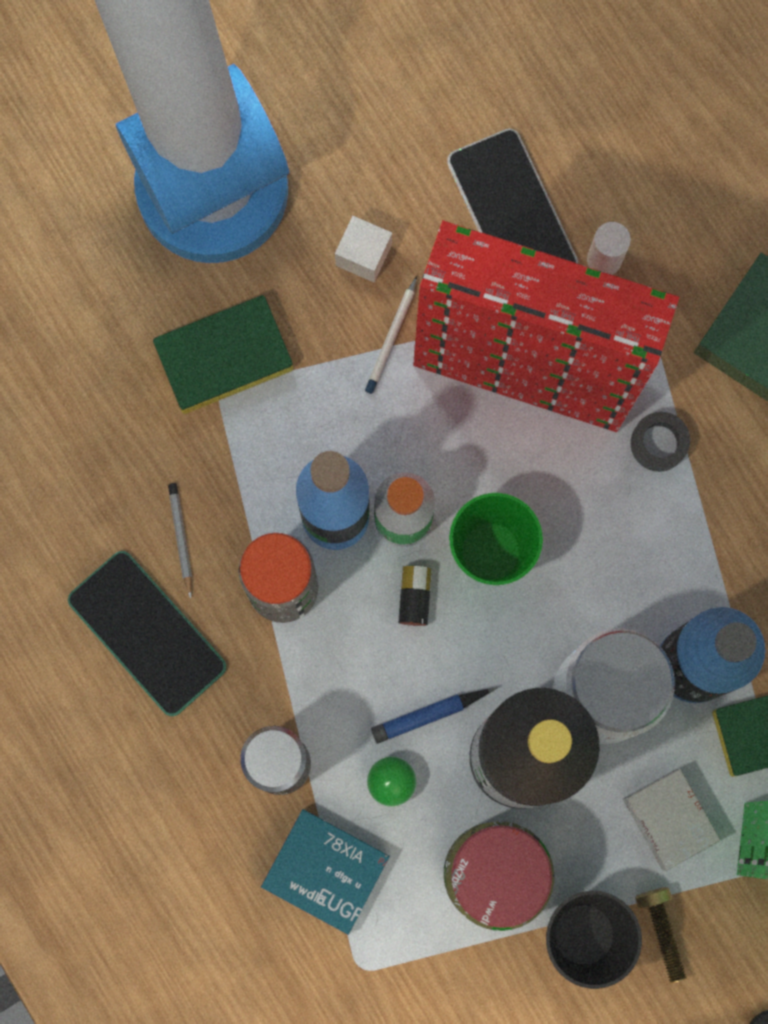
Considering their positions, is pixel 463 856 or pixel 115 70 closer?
pixel 463 856

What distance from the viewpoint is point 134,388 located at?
1.807m

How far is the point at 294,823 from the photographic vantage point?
172.2cm

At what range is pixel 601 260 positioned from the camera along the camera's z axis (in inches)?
70.14

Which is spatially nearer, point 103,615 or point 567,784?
point 567,784

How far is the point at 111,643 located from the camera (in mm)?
1763

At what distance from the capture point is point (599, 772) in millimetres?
1755

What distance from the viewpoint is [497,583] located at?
1.699m

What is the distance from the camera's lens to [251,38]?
185.9 centimetres

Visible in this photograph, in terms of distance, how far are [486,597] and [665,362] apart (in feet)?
0.875

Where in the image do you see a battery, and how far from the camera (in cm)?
[415, 595], 175.2 cm

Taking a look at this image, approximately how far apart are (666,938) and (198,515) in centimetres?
54.4

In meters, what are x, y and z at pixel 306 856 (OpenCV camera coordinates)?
(-0.066, 0.292, 1.717)

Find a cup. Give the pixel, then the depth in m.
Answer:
(593,939), 1.729 m

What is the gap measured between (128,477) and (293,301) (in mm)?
217

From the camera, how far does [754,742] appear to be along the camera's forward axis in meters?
1.735

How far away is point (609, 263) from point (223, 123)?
14.75 inches

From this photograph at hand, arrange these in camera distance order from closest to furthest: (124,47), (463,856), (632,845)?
(124,47), (463,856), (632,845)

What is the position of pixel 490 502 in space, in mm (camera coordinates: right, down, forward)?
(91, -8, 1727)
